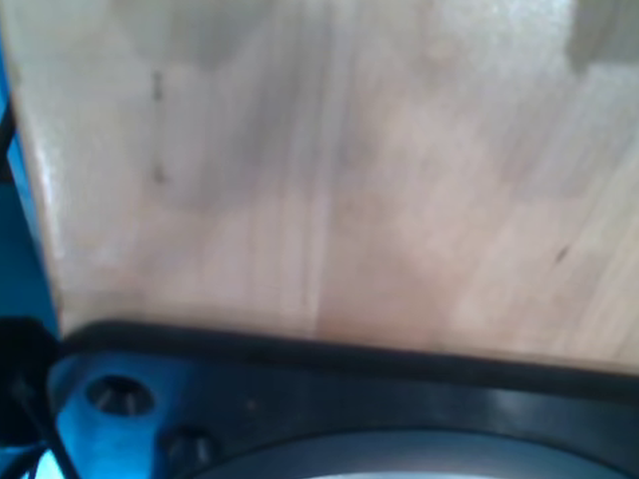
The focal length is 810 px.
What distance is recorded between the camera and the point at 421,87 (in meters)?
0.103

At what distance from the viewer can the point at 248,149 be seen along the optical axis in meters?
0.111

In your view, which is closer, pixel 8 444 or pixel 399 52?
pixel 399 52

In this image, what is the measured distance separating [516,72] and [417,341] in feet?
0.168

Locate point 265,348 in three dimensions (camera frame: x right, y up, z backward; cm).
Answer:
(-0.9, -1.8, -13.6)

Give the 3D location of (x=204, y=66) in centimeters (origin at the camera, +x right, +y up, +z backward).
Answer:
(-1.4, 2.2, -10.3)

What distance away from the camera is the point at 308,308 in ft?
0.430

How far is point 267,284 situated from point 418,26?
49mm

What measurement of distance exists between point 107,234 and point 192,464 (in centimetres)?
5.4

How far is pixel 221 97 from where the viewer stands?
106mm

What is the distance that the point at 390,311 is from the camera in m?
0.131

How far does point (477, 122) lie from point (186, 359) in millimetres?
61

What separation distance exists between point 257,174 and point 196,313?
0.103 feet

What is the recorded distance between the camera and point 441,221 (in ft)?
0.385

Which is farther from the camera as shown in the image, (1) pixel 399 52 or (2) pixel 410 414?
(2) pixel 410 414

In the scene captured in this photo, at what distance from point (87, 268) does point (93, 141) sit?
0.082 feet

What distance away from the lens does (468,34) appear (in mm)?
98

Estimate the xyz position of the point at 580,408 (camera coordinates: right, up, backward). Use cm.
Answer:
(4.3, -2.8, -13.5)

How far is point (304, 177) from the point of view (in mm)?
114

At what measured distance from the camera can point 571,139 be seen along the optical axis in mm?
107
